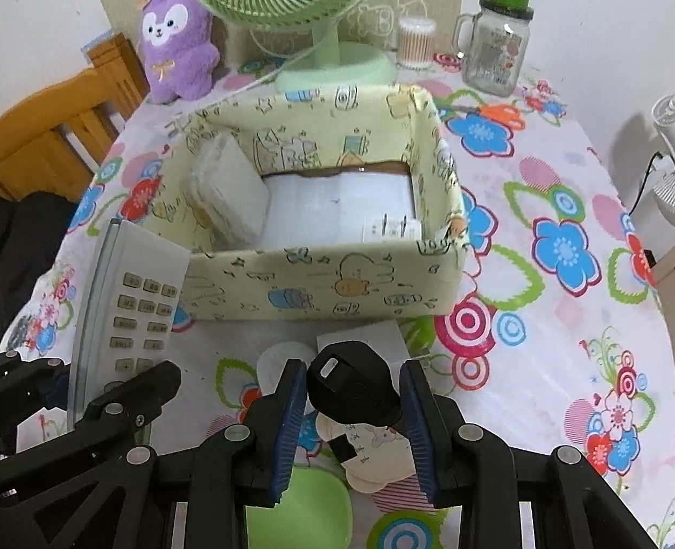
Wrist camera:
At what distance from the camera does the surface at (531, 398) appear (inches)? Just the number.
8.1

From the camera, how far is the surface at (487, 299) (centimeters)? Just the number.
24.7

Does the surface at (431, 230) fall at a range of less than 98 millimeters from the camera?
no

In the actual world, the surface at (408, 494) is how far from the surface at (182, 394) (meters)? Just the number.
0.187

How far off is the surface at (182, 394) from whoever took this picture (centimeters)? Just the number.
23.2

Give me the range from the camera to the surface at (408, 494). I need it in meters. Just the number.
0.186

